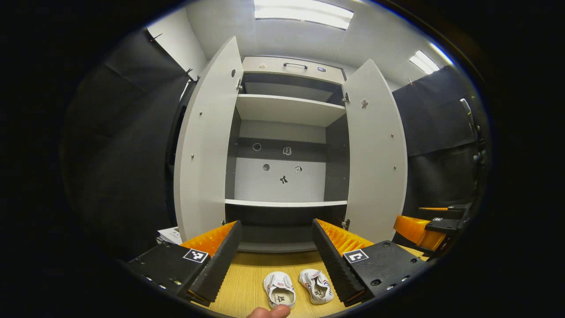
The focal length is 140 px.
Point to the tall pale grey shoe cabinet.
<282, 110>
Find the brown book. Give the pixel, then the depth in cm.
I don't see the brown book anywhere in the frame.
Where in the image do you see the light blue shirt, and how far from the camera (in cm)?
I'd need a view that shows the light blue shirt, and this one doesn't.
